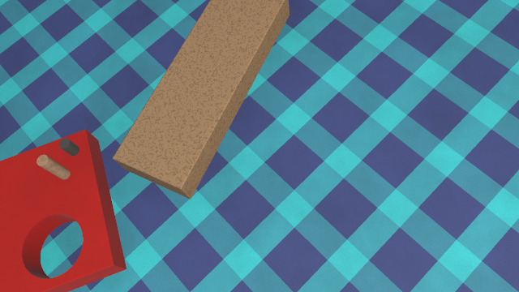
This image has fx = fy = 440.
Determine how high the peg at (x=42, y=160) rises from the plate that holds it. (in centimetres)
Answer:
~2.8 cm.
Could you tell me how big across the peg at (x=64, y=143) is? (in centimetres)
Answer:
~0.8 cm.
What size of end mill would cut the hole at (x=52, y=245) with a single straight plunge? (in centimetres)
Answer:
~4.2 cm.
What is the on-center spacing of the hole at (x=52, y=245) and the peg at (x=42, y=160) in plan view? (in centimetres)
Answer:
~5.0 cm.
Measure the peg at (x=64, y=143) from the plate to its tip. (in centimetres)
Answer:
~1.3 cm.
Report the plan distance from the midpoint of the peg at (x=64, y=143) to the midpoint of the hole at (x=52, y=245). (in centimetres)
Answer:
~6.8 cm.
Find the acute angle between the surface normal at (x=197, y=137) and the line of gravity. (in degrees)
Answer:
~0°.
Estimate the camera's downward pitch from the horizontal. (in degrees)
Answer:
~66°.
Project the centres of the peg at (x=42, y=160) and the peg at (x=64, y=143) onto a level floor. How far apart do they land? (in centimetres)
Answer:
~1.8 cm.
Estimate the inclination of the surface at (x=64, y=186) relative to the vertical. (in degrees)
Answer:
~90°.
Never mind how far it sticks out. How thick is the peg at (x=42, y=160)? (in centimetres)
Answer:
~0.8 cm.
